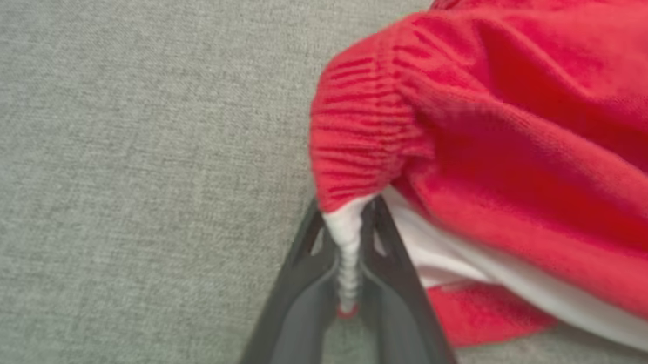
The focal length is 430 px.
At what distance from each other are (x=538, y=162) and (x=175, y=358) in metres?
0.094

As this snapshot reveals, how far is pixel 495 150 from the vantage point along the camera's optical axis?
0.089 m

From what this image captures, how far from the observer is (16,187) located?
0.121m

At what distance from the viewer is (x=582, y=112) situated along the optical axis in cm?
9.4

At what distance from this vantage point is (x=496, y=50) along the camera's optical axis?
8.9 centimetres

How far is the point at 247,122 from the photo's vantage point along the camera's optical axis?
0.137 meters

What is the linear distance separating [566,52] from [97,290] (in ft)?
0.418

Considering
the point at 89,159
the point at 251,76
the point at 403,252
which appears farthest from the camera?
the point at 251,76

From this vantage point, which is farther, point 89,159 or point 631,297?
point 89,159

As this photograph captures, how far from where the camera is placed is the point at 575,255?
9.5 cm

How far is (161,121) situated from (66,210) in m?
0.038

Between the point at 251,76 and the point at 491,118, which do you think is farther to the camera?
the point at 251,76

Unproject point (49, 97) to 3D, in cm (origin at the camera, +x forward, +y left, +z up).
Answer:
(13.9, 8.9, 2.8)

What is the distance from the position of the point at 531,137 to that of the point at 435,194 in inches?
0.90

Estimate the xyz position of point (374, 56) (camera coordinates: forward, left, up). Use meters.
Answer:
(0.087, -0.010, 0.026)

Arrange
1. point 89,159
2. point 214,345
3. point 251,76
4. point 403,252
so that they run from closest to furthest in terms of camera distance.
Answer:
point 403,252, point 214,345, point 89,159, point 251,76

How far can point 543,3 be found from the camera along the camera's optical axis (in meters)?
0.121

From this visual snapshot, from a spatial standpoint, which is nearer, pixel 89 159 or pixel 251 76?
pixel 89 159

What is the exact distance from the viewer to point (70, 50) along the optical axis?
0.496 ft

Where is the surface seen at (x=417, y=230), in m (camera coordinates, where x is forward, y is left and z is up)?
(0.098, -0.022, -0.011)

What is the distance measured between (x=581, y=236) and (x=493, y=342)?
0.114ft

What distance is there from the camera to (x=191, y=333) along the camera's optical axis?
104 millimetres

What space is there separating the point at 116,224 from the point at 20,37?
0.091m
